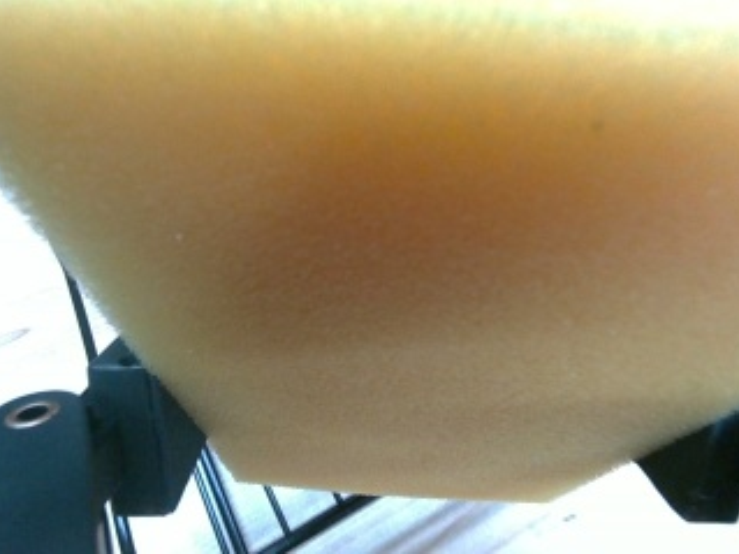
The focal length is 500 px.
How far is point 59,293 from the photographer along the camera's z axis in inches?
9.05

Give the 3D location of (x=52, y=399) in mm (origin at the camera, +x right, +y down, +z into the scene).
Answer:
(-42, 16, 64)

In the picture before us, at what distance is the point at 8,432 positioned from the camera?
0.193ft

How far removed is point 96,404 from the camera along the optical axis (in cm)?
6.9

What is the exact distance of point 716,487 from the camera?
7.3 centimetres

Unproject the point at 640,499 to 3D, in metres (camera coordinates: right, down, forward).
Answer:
(0.100, 0.082, 0.188)

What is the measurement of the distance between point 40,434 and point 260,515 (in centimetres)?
13.8

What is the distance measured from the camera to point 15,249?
0.799 ft

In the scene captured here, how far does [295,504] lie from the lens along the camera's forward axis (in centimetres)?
18.2

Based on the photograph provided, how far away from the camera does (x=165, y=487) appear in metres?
0.072

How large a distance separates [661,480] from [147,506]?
0.079 m

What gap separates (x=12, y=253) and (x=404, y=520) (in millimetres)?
223

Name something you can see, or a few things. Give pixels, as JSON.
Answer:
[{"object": "sponge", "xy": [443, 256]}]

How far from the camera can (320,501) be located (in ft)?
0.601
